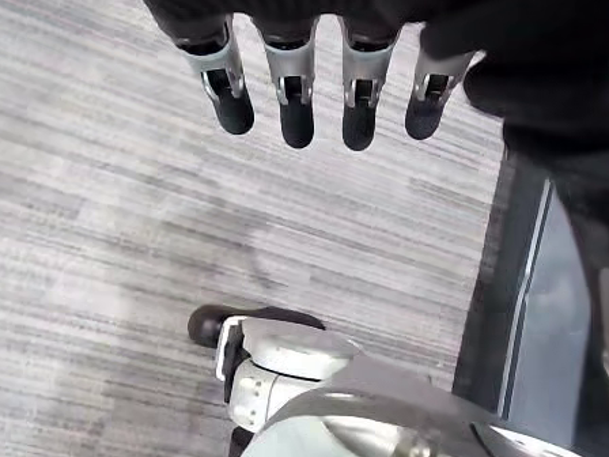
<question>Is the spot at (56, 244) nearer than 1000 mm to the camera or not? (yes/no)</question>
<answer>Yes.</answer>
<question>Camera-to-spot at (524, 456) range? Report lengths in mm.</question>
<answer>Close to 123 mm.</answer>
<question>How far is the spot at (574, 136) from me, looking through this camera? Report lengths in mm.</question>
<answer>62 mm from the camera.</answer>
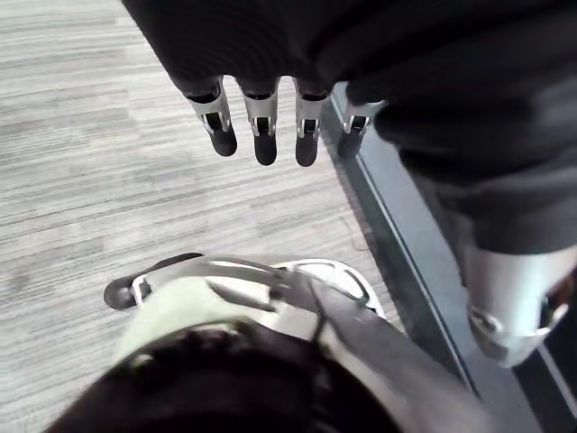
<question>Is the spot at (69, 60) nearer than 1000 mm to the camera or not? (yes/no)</question>
<answer>Yes.</answer>
<question>Camera-to-spot at (428, 321) range? Report lengths in mm.</question>
<answer>Close to 558 mm.</answer>
<question>How far is the spot at (240, 403) from me, looking through this camera? Report lengths in mm.</question>
<answer>111 mm from the camera.</answer>
